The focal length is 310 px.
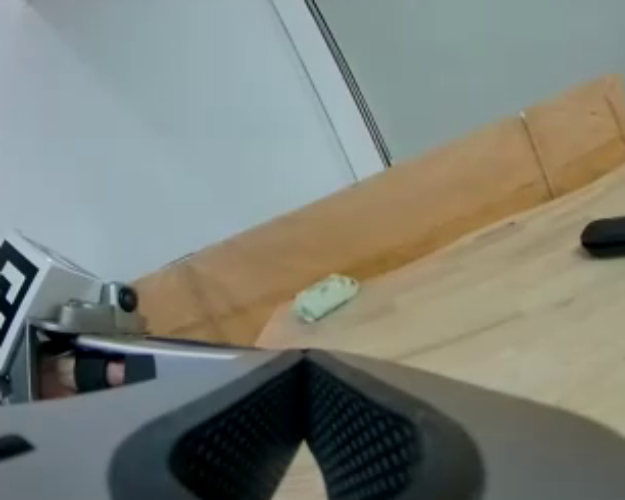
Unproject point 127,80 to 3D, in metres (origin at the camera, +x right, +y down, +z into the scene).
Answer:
(-0.732, -0.643, 0.968)

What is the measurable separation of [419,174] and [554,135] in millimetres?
430

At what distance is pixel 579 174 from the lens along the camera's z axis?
73.3 centimetres

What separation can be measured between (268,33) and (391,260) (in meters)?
0.83

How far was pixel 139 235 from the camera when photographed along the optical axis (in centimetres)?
114.9

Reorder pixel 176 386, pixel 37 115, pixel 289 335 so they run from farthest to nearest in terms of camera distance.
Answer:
1. pixel 37 115
2. pixel 289 335
3. pixel 176 386

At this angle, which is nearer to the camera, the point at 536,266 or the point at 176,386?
the point at 176,386

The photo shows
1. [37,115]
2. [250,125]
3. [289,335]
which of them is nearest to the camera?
[289,335]

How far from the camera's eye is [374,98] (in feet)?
3.16

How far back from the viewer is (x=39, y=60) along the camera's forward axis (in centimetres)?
100.4

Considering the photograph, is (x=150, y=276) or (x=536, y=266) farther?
(x=150, y=276)

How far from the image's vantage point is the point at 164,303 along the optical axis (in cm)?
112.2

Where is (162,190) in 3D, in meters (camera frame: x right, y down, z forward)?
(-0.570, -0.212, 1.073)

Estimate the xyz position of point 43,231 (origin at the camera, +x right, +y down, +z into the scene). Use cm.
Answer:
(-138.8, -4.3, 128.5)

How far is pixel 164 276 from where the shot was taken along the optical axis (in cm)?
109.2

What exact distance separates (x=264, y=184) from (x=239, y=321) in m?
0.48

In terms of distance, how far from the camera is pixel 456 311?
547mm

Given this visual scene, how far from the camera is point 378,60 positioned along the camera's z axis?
3.023 ft

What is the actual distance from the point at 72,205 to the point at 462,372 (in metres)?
1.57

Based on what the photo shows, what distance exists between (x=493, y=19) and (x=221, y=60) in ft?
3.25

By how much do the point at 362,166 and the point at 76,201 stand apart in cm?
126.4

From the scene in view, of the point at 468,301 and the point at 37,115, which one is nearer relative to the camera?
the point at 468,301

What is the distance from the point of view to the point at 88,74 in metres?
0.99
